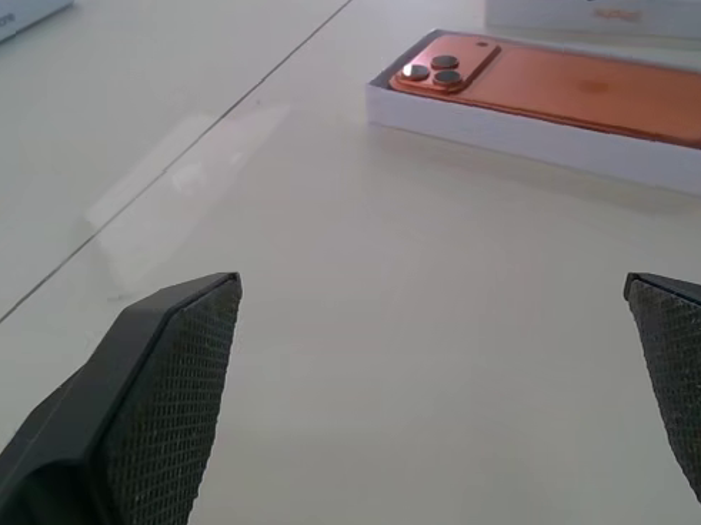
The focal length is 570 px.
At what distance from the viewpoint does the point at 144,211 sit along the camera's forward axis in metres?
0.280

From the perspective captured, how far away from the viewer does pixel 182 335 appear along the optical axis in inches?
3.04

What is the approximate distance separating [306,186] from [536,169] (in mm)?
111

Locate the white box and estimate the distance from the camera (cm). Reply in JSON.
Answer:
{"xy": [538, 134], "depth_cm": 26.3}

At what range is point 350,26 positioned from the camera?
0.424m

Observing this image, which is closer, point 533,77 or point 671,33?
point 533,77

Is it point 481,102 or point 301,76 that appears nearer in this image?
point 481,102

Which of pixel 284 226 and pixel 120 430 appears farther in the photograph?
pixel 284 226

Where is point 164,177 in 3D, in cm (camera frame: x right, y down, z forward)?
(-9.6, -4.4, 29.8)

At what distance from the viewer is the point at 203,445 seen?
8.4cm

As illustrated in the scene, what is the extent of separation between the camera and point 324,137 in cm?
30.8

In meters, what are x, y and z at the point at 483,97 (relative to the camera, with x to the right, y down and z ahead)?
(0.067, -0.084, 0.280)

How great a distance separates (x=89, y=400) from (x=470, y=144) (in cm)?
25.3

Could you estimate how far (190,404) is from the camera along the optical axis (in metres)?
0.079

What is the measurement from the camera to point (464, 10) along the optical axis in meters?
0.427

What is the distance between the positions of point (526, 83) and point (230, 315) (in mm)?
241

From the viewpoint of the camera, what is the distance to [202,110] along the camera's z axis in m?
0.348
